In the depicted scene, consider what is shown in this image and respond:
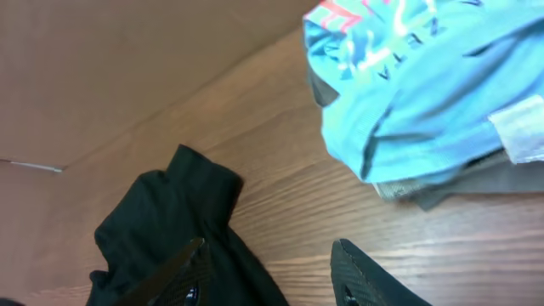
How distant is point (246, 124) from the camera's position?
0.485 metres

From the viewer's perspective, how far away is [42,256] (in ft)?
2.707

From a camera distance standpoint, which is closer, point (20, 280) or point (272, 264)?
point (272, 264)

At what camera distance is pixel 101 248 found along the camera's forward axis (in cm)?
61.3

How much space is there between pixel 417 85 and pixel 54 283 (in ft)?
3.086

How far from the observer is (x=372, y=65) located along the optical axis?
23.4cm

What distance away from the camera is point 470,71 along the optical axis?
18.0 centimetres

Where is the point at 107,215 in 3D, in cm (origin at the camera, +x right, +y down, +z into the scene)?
(-39.6, 15.6, 66.9)

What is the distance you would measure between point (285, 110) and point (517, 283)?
33.3cm

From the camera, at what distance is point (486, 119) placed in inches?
7.22

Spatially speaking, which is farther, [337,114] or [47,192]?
[47,192]

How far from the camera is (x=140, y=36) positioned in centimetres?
46.7

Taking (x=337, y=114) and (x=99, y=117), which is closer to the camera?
(x=337, y=114)

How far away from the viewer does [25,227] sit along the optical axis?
0.914m

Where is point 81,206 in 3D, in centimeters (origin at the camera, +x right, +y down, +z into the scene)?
(-52.9, 15.5, 76.7)

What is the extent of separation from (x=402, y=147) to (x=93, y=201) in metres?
0.791

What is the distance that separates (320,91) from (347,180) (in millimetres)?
117

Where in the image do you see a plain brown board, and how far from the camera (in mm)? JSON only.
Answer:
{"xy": [110, 69], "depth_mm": 527}
